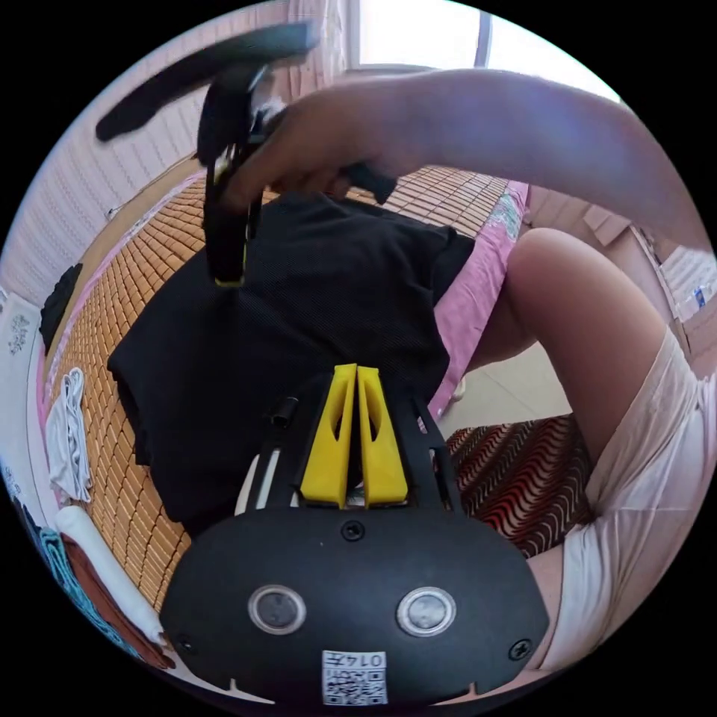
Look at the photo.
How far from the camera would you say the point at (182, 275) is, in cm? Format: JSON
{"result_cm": 18.1}
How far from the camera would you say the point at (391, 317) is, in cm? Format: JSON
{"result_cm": 17.3}
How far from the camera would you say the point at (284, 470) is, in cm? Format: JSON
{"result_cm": 6.4}
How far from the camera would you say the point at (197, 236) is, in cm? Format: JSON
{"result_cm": 24.1}
